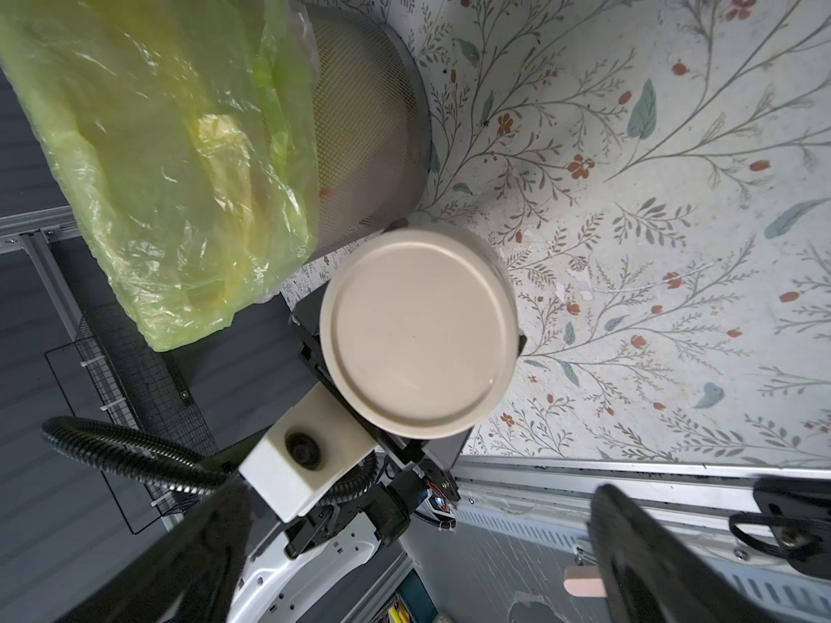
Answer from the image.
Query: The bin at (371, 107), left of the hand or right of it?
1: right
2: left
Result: 2
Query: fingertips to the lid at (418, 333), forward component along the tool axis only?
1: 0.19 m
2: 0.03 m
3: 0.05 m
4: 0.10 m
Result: 3
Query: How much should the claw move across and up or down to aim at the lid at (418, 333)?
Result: left 0.00 m, up 0.02 m
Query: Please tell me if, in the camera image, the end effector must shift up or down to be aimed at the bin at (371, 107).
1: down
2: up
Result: 2
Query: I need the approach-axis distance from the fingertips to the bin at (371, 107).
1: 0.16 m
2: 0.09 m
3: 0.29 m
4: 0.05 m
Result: 3
